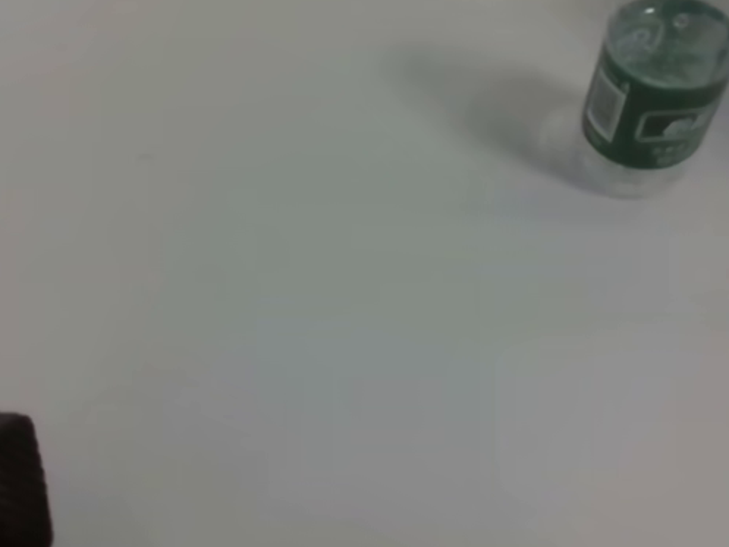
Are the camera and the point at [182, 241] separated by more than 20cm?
Yes.
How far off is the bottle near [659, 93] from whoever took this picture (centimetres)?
35.4cm.
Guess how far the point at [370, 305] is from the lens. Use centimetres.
38.4cm.
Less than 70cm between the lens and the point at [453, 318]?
Yes.
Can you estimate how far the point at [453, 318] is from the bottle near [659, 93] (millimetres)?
122mm.
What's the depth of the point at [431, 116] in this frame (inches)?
18.0in.
